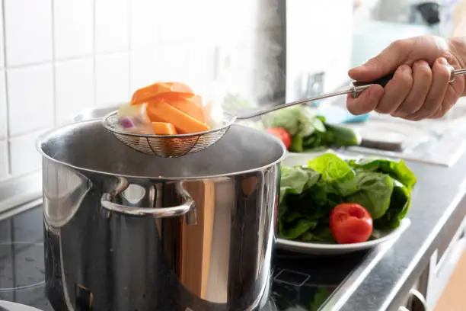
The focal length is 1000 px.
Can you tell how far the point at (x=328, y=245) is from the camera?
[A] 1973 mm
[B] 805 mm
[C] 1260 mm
C
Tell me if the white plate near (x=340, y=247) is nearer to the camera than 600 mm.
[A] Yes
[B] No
B
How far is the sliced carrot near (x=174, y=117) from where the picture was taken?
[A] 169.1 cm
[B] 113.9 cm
B
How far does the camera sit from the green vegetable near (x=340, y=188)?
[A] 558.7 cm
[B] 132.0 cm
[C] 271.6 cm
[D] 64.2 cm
B
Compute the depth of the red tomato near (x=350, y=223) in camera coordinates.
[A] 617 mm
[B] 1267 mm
B
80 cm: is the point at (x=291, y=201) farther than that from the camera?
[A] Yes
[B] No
A
